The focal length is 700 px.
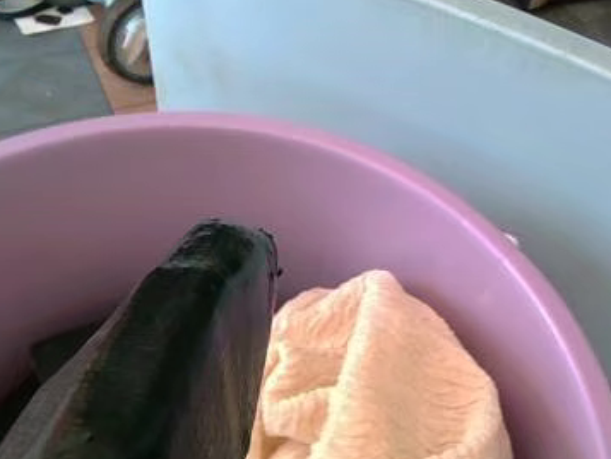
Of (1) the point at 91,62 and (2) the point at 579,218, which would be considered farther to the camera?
(1) the point at 91,62

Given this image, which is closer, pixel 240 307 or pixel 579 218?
pixel 240 307

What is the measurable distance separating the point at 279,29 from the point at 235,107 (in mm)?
64

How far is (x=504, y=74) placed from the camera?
30.9cm

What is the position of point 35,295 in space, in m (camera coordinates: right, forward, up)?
(-0.121, 0.337, -0.030)

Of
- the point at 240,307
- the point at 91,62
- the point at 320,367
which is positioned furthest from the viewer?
the point at 91,62

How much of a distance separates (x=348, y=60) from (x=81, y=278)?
0.552 feet

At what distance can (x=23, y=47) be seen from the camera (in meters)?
1.239

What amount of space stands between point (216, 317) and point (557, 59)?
0.863ft

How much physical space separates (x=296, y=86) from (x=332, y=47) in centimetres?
3.6

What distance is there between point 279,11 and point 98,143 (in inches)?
4.65

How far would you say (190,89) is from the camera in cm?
42.8

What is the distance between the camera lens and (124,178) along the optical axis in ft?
1.074

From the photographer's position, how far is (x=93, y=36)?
1263 mm

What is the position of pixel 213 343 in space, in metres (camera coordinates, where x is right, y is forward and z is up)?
(-0.009, 0.073, -0.012)

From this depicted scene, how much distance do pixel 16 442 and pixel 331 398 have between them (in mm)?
203

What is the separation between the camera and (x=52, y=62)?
121.7 cm

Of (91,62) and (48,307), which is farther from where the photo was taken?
(91,62)

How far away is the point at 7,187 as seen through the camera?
306 mm

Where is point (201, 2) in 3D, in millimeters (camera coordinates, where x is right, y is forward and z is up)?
(-56, 387, 125)

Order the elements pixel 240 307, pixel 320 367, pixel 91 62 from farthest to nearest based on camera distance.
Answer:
pixel 91 62 > pixel 320 367 > pixel 240 307

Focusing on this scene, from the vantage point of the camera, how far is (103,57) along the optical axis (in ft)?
3.735

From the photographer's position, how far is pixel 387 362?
0.880 feet
